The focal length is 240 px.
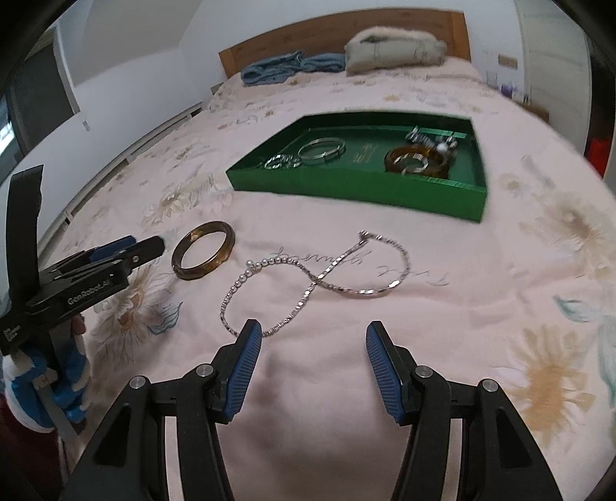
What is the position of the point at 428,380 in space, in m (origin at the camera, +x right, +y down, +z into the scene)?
(0.040, 0.041, 0.069)

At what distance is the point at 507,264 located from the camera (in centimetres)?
13.3

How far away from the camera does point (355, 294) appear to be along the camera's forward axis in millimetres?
155

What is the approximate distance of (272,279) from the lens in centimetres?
18.0

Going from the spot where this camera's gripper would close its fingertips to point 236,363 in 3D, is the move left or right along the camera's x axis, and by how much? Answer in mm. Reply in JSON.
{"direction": "left", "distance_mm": 30}

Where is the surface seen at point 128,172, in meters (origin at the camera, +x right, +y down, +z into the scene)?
(-0.894, -0.434, 0.820)

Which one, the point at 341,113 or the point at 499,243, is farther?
the point at 341,113

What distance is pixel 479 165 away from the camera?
0.181 m

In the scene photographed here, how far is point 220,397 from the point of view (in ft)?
0.211

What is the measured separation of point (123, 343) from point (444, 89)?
0.993 meters

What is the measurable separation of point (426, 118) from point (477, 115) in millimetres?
210

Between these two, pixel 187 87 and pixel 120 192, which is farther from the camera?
pixel 187 87

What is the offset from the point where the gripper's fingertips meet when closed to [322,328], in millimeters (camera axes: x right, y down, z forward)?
(4, 5, 16)

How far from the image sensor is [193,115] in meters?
1.747

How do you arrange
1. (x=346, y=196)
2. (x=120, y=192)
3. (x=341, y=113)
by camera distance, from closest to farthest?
(x=346, y=196), (x=341, y=113), (x=120, y=192)

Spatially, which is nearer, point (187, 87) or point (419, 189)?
point (419, 189)

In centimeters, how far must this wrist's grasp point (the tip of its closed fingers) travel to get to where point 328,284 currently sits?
4.2

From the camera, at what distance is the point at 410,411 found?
0.060 meters

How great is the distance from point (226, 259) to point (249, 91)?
146.5 cm

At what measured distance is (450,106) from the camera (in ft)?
1.306

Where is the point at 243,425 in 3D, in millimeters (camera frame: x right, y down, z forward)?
(-43, 99, 115)

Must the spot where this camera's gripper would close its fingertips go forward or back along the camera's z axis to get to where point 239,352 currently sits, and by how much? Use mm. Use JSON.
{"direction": "back", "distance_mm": 41}

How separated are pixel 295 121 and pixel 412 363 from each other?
1.379ft

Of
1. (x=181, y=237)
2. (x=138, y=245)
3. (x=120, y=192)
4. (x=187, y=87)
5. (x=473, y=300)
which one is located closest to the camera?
(x=473, y=300)

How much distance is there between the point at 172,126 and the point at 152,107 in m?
0.284

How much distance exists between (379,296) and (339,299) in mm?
26

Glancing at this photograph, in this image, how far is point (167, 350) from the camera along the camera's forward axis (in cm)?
16.0
